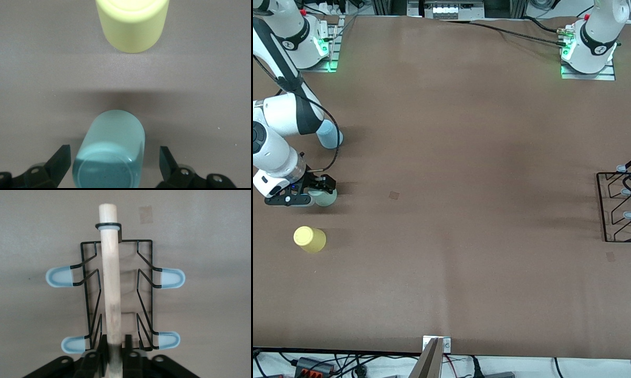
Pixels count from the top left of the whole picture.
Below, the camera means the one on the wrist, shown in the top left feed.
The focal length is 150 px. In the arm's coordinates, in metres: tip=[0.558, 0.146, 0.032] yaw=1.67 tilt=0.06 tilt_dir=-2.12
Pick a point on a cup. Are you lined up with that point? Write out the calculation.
Cup: at (111, 153)
Spot straight below the gripper: (116, 150)
Offset right in the image ≈ 0.002 m
Offset up in the image ≈ 0.018 m
Image right, in the arm's axes = (cos(yaw), sin(yaw)) = (cos(1.67), sin(1.67)) = (-0.099, 0.995)
Image up, in the arm's axes = (-sin(yaw), cos(yaw)) = (-0.995, -0.099)
Move = offset right * image right + offset up * image up = 0.002 * (-0.099, 0.995) + 0.018 * (-0.995, -0.099) = (-0.018, 0.000) m
Goal = tip + move = (0.558, 0.146) + (-0.018, 0.000) = (0.540, 0.146) m
Length of the move = sqrt((-0.018)^2 + 0.000^2) = 0.018 m
Lined up (within 0.02 m)? 0.018 < 0.02, so yes
